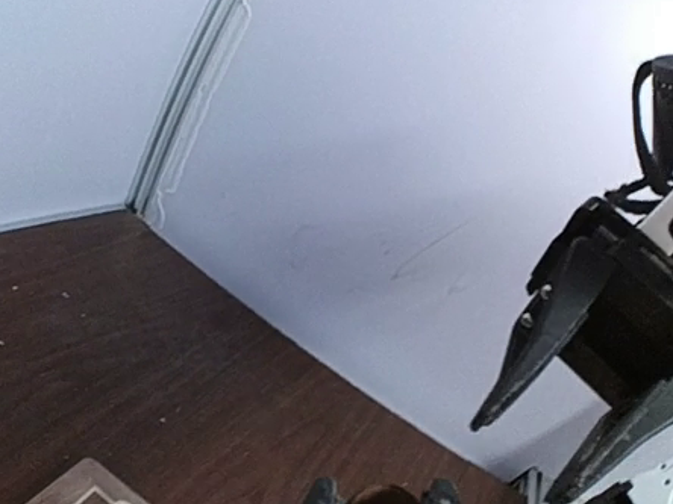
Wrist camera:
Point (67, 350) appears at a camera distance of 45.0 centimetres.
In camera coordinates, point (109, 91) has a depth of 61.8 centimetres.
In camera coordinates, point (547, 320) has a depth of 17.5 centimetres.
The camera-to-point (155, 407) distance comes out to 45.1 centimetres.
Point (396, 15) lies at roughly 60.1 centimetres from the camera.
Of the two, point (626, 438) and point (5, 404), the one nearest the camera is point (626, 438).
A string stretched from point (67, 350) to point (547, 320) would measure 44.5 centimetres.
